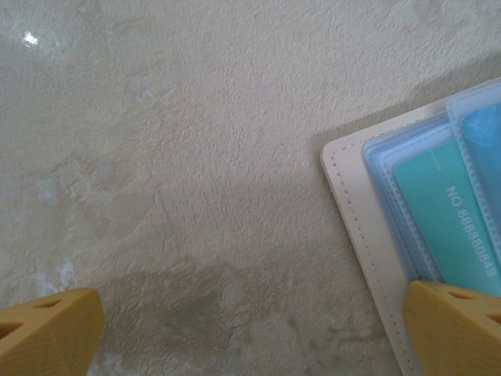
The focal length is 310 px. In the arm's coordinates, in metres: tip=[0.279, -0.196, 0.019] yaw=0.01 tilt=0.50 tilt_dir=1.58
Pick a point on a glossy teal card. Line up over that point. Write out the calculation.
Glossy teal card: pixel (442, 235)
Where the gripper would land: (249, 293)
Offset right in the image: about 0.055 m
Offset up in the image: about 0.019 m
Image right, in the arm's axes = (cos(yaw), sin(yaw)) = (cos(0.01), sin(0.01)) = (1.000, 0.010)
Image up, in the arm's axes = (-sin(yaw), cos(yaw)) = (-0.010, 1.000)
Move = offset right * image right + offset up * image up = 0.055 * (1.000, 0.010) + 0.019 * (-0.010, 1.000) = (0.055, 0.020) m
Target = tip + move = (0.279, -0.196) + (0.055, 0.020) = (0.334, -0.176) m
Distance to move = sqrt(0.055^2 + 0.020^2) = 0.059 m
Lined up before moving (within 0.02 m)? 0.059 >= 0.02, so no
